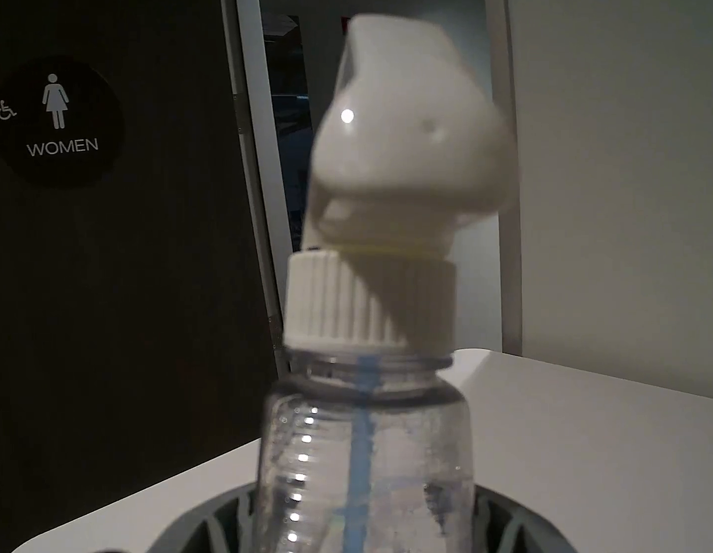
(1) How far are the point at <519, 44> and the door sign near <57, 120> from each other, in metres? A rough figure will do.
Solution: 1.00
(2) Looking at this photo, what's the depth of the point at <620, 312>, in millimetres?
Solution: 585
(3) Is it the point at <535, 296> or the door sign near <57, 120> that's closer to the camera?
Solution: point at <535, 296>
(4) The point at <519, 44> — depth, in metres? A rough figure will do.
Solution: 0.65
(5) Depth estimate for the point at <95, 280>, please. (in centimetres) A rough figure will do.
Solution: 114
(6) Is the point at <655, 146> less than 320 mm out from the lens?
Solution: No.
